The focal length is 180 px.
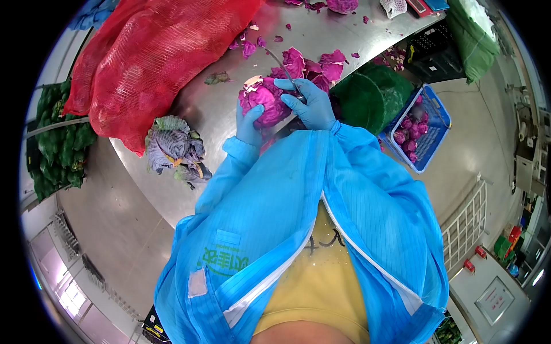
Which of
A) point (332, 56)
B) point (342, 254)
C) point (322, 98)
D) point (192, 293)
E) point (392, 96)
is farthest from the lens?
point (392, 96)

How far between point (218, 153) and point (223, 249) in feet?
1.570

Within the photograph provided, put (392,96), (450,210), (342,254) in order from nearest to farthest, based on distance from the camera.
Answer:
(342,254) < (392,96) < (450,210)

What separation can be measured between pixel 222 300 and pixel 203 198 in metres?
0.298

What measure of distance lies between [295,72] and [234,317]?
22.51 inches

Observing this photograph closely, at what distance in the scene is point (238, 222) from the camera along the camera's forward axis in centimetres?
19.4

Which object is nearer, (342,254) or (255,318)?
(255,318)

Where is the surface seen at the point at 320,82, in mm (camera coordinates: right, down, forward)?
(95, -310, 484)

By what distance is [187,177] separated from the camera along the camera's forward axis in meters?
0.617

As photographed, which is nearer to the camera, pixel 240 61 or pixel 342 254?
pixel 342 254

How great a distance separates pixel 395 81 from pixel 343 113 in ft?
1.554

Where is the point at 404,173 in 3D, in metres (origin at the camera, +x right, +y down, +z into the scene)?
(0.247, -0.019, 0.325)

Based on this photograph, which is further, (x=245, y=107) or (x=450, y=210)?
(x=450, y=210)

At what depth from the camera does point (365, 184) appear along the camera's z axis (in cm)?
21.4

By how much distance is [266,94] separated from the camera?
12.57 inches

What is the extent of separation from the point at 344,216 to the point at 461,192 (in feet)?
8.081

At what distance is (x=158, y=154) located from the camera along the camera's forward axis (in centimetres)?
44.7

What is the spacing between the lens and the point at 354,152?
1.081ft

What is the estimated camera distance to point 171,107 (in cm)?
55.3

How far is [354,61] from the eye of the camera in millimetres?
470

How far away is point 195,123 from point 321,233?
60.2 cm

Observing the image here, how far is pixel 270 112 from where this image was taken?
344 millimetres

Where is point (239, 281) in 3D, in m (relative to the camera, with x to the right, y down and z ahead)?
(-0.046, 0.090, 0.137)
